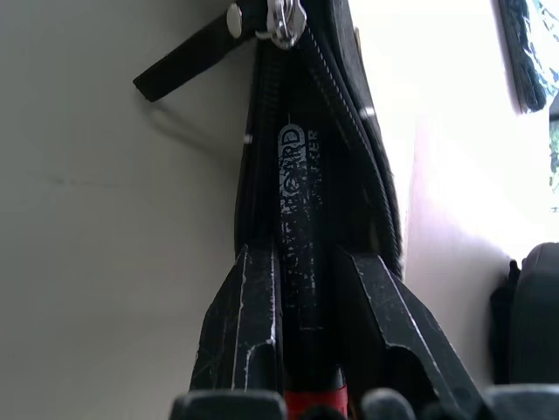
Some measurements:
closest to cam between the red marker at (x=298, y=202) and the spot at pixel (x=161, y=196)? the red marker at (x=298, y=202)
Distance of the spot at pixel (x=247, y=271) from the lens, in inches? 2.9 inches
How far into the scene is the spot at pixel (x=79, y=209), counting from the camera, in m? 0.115 meters
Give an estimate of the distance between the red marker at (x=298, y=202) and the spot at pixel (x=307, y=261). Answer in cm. 1.6 centimeters
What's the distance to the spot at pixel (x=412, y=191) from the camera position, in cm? 23.7 centimeters
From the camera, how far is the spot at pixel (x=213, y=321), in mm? 63 millimeters
